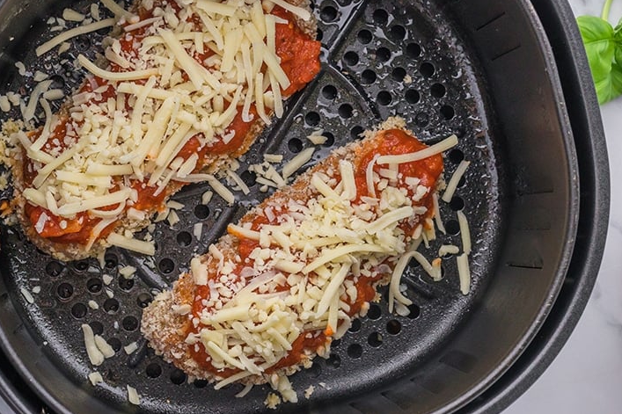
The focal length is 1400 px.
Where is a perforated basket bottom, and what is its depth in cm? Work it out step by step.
Location: (337, 105)
Endpoints: (71, 374), (468, 54)
Apparent size = √((468 − 71)² + (374 − 54)²) = 510 px
True size ≈ 21.4 cm
Distance = focal length × true size ÷ apparent size = 1400 × 21.4 ÷ 510 = 58.7 cm
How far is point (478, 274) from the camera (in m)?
0.588
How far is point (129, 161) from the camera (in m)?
0.547
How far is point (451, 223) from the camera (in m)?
0.587
